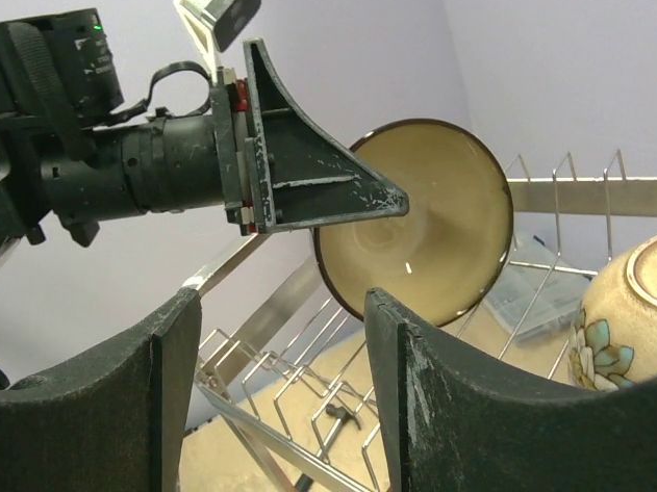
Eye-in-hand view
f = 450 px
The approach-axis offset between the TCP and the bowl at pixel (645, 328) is 6 millimetres.
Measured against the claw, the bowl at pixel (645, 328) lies right.
